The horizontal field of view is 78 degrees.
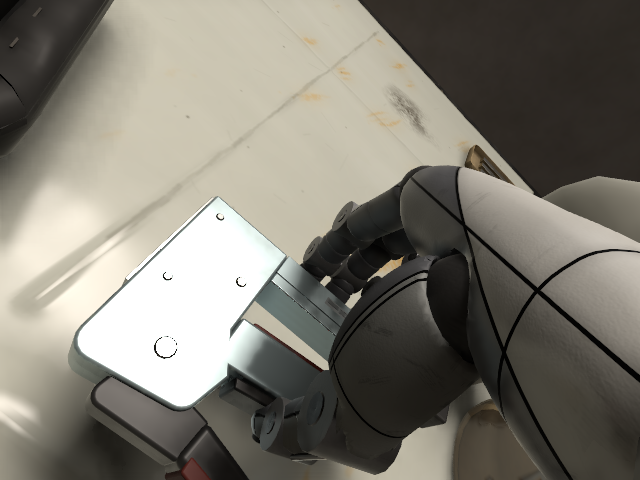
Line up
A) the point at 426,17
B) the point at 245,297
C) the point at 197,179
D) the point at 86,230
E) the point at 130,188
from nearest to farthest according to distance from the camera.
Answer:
the point at 245,297
the point at 86,230
the point at 130,188
the point at 197,179
the point at 426,17

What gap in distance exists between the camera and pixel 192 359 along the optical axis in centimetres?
14.6

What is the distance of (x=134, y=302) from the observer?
144 millimetres

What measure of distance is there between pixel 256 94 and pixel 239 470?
33.1cm

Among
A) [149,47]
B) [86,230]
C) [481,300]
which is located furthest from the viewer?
[149,47]

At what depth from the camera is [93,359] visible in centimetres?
12.9

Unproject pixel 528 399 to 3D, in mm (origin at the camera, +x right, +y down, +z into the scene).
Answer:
(32, 24, 60)

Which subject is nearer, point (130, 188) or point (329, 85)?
point (130, 188)

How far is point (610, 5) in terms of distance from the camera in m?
1.411

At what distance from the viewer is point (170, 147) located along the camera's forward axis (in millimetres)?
289

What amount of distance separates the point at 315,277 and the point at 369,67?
1.509ft

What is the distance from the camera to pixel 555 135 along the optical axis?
67.54 inches

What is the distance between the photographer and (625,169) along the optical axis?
66.13 inches

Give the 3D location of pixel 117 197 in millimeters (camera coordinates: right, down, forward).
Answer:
(-127, -27, 246)

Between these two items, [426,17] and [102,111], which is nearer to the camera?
[102,111]

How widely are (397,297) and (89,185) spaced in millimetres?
223

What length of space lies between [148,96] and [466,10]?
169.5cm

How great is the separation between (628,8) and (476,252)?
1.883 m

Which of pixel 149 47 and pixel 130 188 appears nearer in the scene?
pixel 130 188

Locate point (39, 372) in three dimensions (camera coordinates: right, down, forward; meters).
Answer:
(-0.130, 0.062, 0.182)

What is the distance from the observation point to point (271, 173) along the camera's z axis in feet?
1.112

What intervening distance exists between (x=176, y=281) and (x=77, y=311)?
0.278 ft

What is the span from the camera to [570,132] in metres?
1.686
